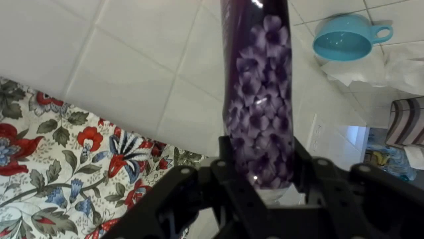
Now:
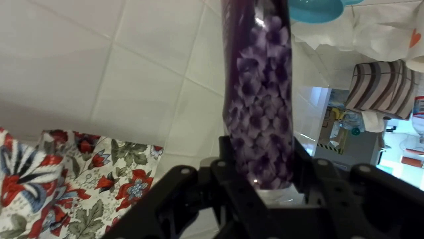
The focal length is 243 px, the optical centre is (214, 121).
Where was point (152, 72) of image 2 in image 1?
[203, 99]
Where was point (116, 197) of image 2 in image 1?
hidden
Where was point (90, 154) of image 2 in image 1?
[158, 158]
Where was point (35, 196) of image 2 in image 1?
[133, 170]
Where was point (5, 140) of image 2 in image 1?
[115, 130]
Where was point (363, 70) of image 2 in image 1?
[401, 106]
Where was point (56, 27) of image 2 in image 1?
[140, 62]
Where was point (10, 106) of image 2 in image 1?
[104, 118]
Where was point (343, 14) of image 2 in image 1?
[372, 52]
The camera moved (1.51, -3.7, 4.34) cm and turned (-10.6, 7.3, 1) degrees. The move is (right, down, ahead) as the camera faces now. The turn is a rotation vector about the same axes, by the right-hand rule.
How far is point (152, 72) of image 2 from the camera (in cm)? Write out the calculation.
Same point in image 1: (203, 99)
Lens distortion: small
Without the rotation = (203, 99) rotated by (10.6, -7.3, -1) degrees = (170, 52)
Shift in y = 52 - 72 = -20 px
Pixels from centre = 52 - 121 = -69 px
Depth = (focal length * move down - pixels from centre * move ahead) / shift = (243 * (-3.7) - (-69) * 4.34) / (-20) = (-899.1 - (-299.46)) / (-20) = -599.64 / (-20) = 30.0 cm
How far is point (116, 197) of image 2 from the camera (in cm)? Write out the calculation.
Same point in image 1: hidden, so can't triangulate
Depth by eye ~ 23.8 cm
